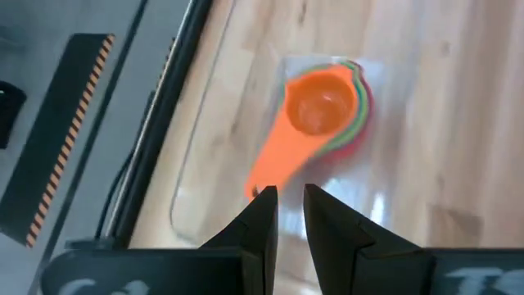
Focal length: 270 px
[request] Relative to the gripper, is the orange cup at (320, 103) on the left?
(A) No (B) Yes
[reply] A
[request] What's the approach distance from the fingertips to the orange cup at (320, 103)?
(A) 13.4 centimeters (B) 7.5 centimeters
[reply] A
